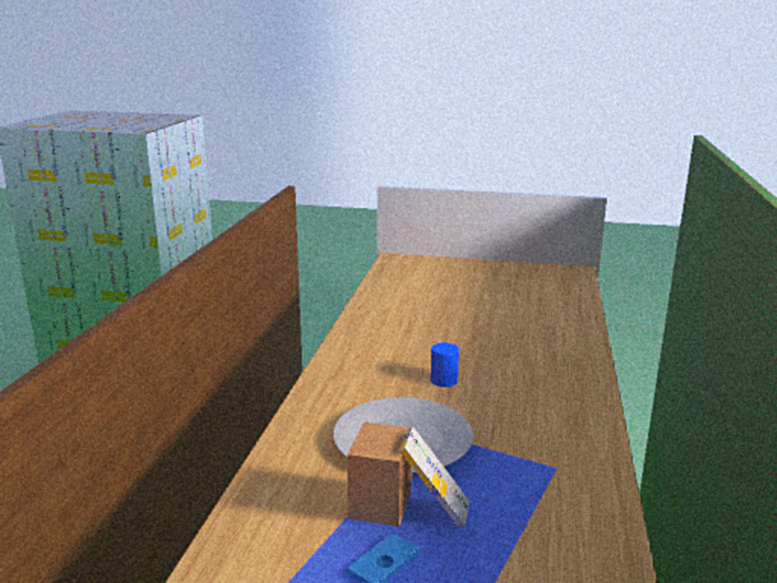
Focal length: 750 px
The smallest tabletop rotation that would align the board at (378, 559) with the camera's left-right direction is 50°.
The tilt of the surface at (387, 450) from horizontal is 0°.
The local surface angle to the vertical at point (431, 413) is 73°.
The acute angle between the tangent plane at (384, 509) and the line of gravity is 0°.
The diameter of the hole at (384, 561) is 0.02 metres.
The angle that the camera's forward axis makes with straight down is 69°.
